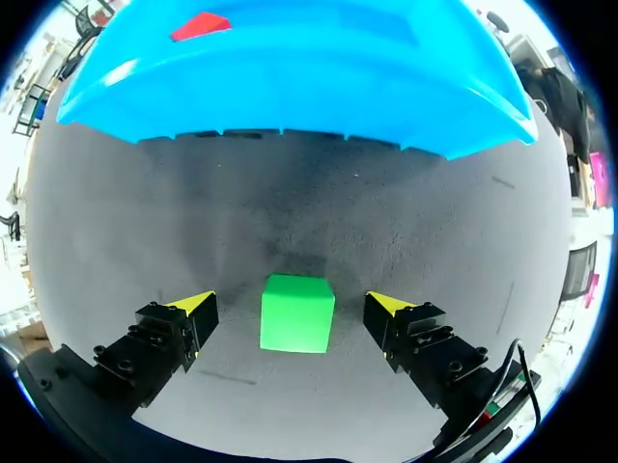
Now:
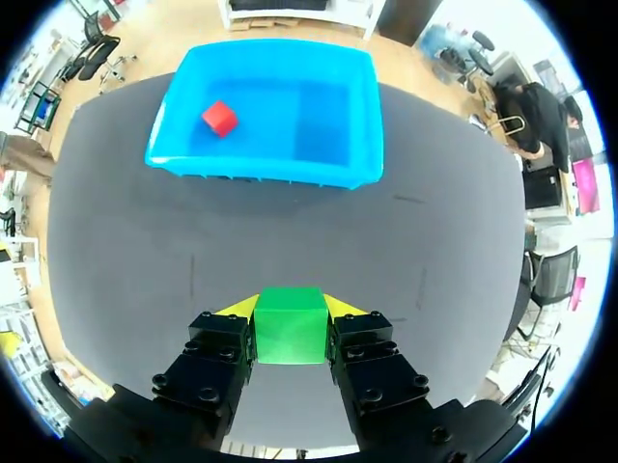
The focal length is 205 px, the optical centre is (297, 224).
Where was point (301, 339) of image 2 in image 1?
moved
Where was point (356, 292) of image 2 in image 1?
hidden
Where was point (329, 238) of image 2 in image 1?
[418, 251]
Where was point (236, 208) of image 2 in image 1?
[232, 194]
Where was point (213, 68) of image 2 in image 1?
out of view
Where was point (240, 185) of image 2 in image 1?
[242, 146]
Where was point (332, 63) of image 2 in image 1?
out of view
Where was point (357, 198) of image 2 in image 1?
[456, 176]
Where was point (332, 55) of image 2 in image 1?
out of view
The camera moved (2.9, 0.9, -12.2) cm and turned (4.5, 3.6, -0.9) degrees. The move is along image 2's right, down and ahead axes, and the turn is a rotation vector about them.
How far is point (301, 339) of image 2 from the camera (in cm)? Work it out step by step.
Same point in image 1: it moved, so can't triangulate
Depth by eye ≈ 8.8 cm
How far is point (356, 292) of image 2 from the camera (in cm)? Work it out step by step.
Same point in image 1: hidden, so can't triangulate
Depth by eye ≈ 23.1 cm
